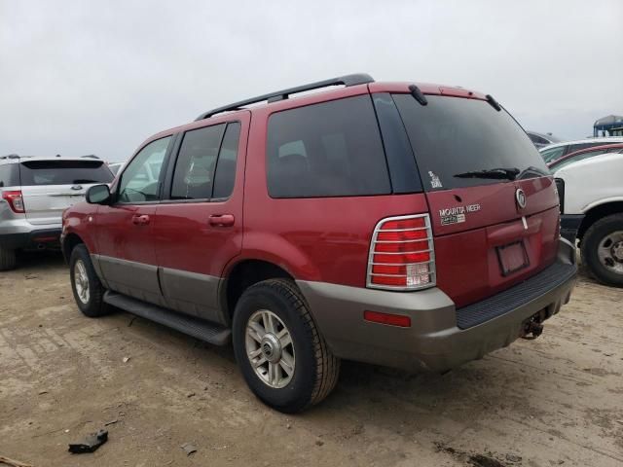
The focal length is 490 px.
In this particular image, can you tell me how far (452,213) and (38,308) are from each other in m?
5.07

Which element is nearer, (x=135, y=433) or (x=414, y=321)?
(x=414, y=321)

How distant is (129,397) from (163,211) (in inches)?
51.8

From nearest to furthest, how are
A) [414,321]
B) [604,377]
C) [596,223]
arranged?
1. [414,321]
2. [604,377]
3. [596,223]

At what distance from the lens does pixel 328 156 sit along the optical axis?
8.63ft

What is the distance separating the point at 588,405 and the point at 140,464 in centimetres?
256

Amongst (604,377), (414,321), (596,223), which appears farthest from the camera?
(596,223)

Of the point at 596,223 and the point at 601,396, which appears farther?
the point at 596,223

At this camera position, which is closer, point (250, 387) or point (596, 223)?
point (250, 387)

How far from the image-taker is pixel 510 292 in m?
2.69

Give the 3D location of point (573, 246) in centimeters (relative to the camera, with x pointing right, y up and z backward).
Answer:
(180, -9, -335)

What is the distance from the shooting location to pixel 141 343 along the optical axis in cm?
429

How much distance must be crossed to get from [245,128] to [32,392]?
238 centimetres

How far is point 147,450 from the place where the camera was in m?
2.65

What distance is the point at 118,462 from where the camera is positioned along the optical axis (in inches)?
101

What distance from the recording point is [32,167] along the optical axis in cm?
735

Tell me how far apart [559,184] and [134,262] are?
342cm

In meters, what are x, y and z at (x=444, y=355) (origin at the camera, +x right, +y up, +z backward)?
(0.62, -0.57, -2.28)

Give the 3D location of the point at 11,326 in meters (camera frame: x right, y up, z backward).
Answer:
(-3.06, -0.95, -4.98)

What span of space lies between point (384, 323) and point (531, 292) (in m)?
0.98

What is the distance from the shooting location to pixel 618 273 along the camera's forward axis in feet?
17.1

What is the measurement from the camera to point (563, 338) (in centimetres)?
396

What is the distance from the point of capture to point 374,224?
2.31 meters
